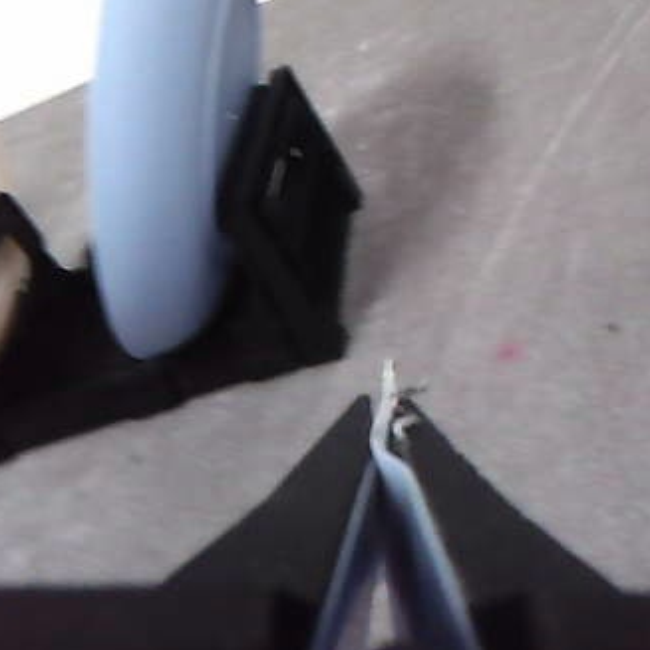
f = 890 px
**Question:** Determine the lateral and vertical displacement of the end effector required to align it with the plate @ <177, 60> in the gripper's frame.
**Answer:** Shift 2.6 inches to the left and 0.9 inches up.

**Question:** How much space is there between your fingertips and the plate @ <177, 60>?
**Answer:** Around 7.5 inches, I'd say.

